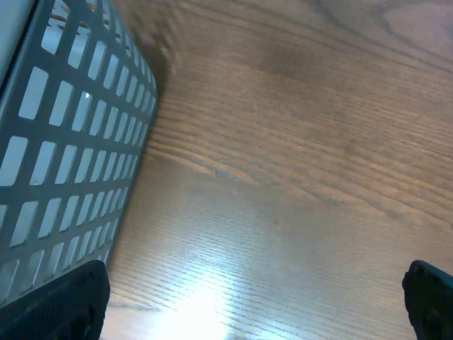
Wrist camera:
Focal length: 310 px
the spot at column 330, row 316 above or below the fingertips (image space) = below
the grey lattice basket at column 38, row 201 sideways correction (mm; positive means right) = -132
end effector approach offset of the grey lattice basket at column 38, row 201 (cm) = 8.9
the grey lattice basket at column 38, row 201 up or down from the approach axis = down
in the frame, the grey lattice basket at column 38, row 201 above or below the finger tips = above
